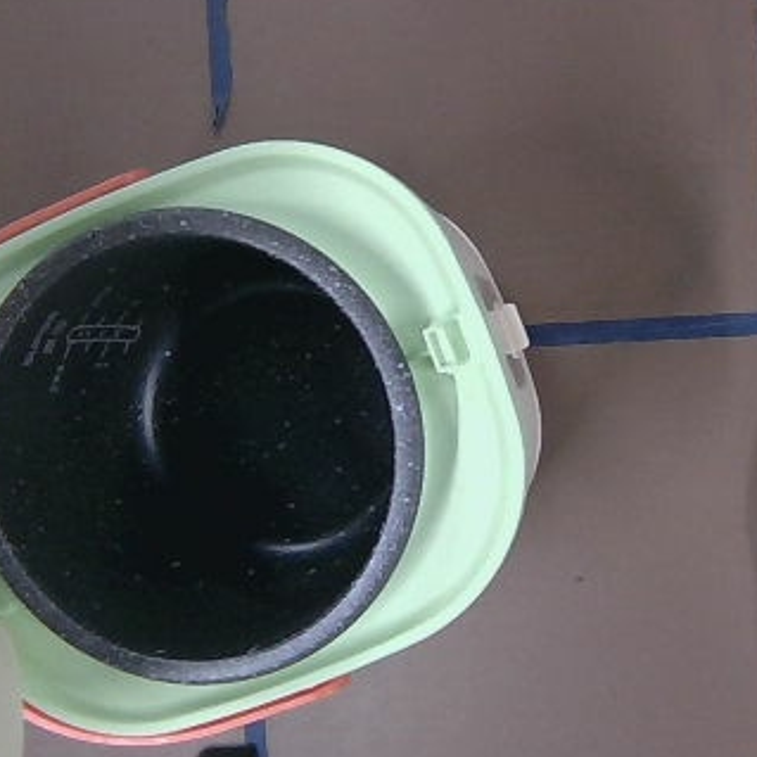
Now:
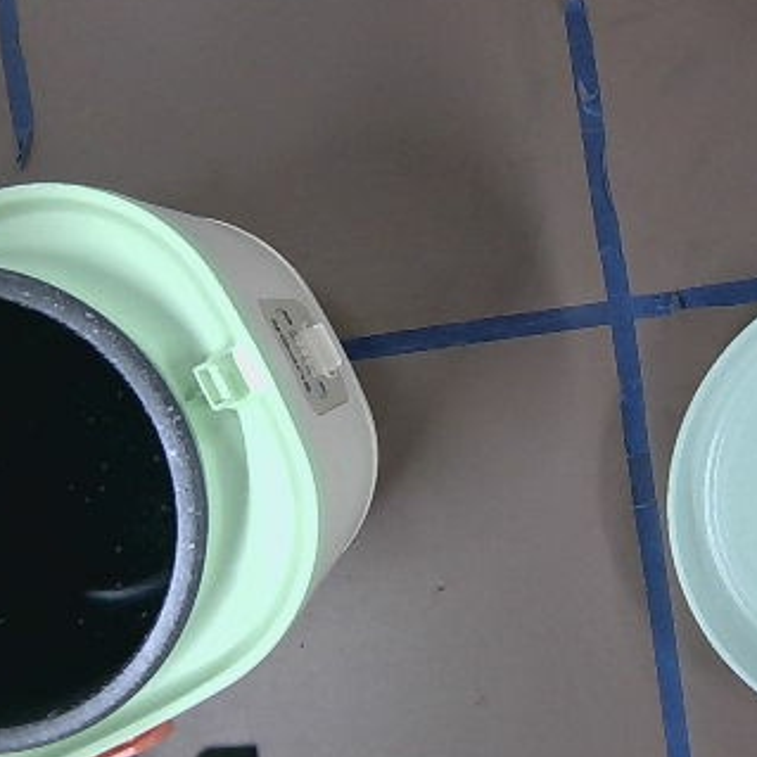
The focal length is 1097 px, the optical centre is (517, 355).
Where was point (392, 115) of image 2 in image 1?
[580, 111]
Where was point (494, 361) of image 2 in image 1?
[656, 360]
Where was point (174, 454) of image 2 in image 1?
[400, 409]
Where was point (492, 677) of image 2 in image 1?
[622, 671]
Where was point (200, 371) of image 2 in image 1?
[429, 333]
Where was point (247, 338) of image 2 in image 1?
[473, 305]
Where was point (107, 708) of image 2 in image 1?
[307, 649]
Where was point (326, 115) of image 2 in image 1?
[515, 106]
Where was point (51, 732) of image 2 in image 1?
[250, 667]
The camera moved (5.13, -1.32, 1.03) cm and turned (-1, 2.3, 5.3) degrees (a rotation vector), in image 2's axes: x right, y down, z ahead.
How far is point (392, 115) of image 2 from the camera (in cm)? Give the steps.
In image 1: (580, 111)
Lens distortion: small
Without the rotation = (580, 111) rotated by (1, -2.3, -5.3) degrees = (512, 88)
Shift in x = 512 - 392 = 120 px
Pixels from centre = 512 - 517 = -5 px
Depth = (focal length · move right - pixels from centre · move ahead) / shift = (1097 · 5.13 - (-5) · 1.03) / 120 = (5627.61 - (-5.15)) / 120 = 5632.76 / 120 = 46.9 cm
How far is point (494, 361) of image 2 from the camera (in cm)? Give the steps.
In image 1: (656, 360)
Lens distortion: small
Without the rotation = (656, 360) rotated by (1, -2.3, -5.3) degrees = (611, 330)
Shift in x = 611 - 494 = 117 px
Pixels from centre = 611 - 517 = 94 px
Depth = (focal length · move right - pixels from centre · move ahead) / shift = (1097 · 5.13 - 94 · 1.03) / 117 = (5627.61 - 96.82) / 117 = 5530.79 / 117 = 47.3 cm
